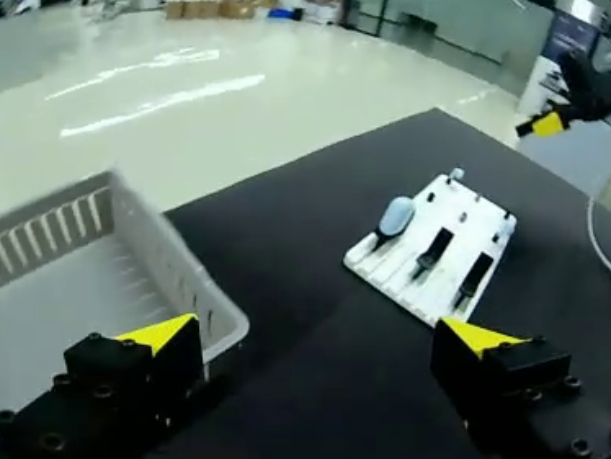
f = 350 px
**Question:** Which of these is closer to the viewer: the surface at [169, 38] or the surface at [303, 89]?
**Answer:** surface at [303, 89]

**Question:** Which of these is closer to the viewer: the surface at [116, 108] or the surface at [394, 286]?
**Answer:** surface at [394, 286]

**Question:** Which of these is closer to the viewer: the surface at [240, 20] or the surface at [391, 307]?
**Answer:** surface at [391, 307]

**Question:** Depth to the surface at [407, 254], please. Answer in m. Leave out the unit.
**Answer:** 0.41

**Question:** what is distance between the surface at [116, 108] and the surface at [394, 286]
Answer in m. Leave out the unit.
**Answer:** 2.64

